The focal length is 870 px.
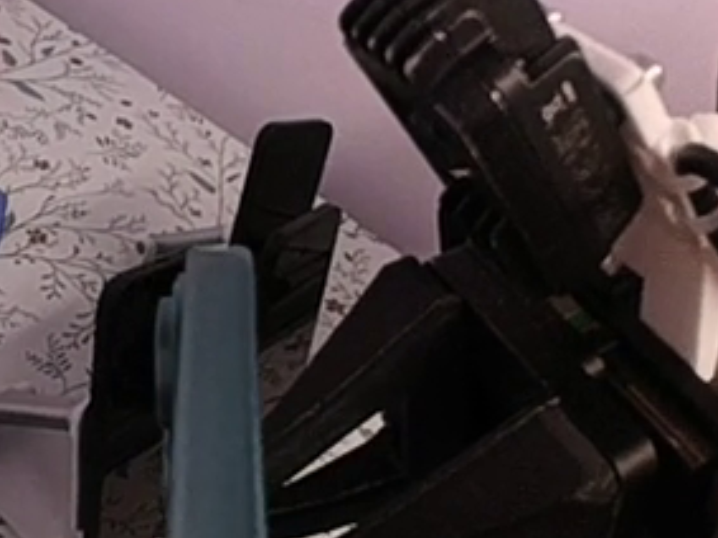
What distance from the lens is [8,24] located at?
2.516 ft

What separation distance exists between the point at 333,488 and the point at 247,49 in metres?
0.688

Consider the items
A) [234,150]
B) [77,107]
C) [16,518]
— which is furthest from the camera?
[234,150]

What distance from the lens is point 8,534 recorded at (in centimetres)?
37.0

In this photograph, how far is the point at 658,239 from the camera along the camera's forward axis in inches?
7.18

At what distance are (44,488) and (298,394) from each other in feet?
0.883

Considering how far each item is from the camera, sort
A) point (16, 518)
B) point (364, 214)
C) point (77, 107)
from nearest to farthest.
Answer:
point (16, 518), point (77, 107), point (364, 214)

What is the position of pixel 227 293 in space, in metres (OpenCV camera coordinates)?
(-0.014, 0.003, 0.091)

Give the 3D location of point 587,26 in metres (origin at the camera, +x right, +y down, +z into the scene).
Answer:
(0.202, -0.205, 0.715)

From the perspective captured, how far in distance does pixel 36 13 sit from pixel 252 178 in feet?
1.547

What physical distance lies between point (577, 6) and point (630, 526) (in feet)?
2.051

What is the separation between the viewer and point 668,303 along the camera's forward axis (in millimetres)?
179

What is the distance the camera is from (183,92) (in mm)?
866

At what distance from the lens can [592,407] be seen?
0.161 meters

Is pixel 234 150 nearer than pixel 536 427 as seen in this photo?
No

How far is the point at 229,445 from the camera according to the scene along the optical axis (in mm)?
76

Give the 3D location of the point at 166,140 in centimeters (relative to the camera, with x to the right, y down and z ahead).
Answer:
(-16.8, -11.3, 74.0)

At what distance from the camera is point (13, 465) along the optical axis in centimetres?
39.5

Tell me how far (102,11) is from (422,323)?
795 millimetres

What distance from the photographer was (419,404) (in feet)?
0.636

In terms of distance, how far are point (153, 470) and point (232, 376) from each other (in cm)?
30.7

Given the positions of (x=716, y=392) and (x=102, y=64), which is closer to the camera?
(x=716, y=392)

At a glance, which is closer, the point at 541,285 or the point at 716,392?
the point at 716,392
